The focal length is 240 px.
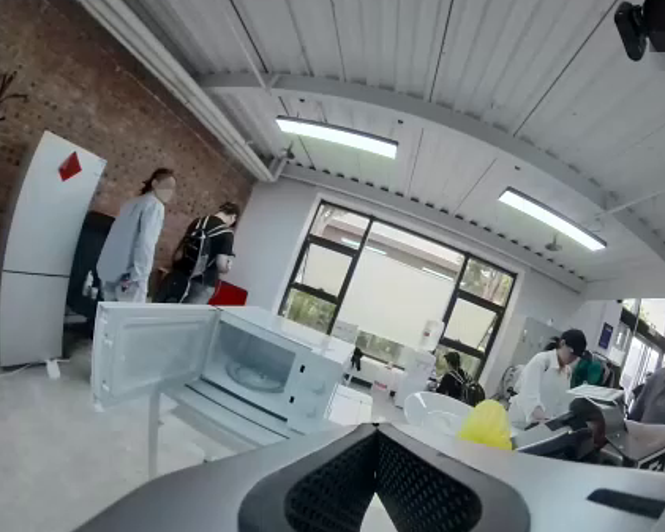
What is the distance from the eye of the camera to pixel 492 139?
158.7 centimetres

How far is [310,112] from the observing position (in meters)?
2.564

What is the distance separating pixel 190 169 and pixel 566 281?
5.820m

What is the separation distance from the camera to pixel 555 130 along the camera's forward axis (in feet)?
4.123

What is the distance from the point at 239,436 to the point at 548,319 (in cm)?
445.6

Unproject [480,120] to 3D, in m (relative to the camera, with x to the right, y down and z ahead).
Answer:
(1.148, -1.250, 1.631)

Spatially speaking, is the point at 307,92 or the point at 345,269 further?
the point at 345,269

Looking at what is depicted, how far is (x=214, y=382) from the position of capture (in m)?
0.706

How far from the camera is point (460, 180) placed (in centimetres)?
254.8

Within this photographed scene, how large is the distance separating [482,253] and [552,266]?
4.062ft

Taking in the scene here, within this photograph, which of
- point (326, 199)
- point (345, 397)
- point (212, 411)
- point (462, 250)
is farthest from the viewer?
point (326, 199)

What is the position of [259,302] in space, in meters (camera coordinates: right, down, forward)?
(-1.218, 0.581, 3.942)

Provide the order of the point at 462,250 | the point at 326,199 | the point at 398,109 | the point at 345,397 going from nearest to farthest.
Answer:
1. the point at 345,397
2. the point at 398,109
3. the point at 462,250
4. the point at 326,199

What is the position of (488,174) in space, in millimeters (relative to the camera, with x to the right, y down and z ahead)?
(1592, -1033, 2169)

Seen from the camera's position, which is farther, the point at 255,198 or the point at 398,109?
the point at 255,198

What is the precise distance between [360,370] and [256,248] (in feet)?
8.627

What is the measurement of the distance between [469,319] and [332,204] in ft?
10.075

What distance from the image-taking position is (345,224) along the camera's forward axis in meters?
4.145

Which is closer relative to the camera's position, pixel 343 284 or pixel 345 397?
pixel 345 397

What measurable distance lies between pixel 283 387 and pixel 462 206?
10.639 feet

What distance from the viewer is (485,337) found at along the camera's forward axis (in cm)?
331.0

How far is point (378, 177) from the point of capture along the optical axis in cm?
341.0

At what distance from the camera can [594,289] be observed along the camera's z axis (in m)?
2.521
